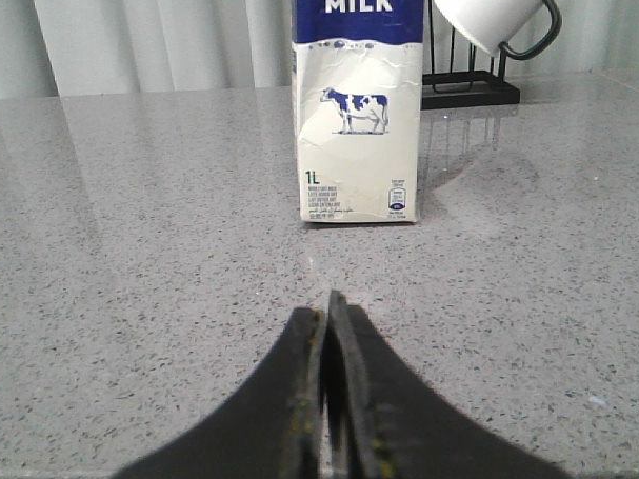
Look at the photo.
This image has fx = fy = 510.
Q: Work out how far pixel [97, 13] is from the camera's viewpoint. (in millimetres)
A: Approximately 698 millimetres.
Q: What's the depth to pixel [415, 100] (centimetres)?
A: 28.9 centimetres, roughly.
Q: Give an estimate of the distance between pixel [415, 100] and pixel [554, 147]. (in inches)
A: I'd say 8.3 inches.
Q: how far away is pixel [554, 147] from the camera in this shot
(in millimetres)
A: Around 441 millimetres.
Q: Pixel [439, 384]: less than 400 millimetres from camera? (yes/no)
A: yes
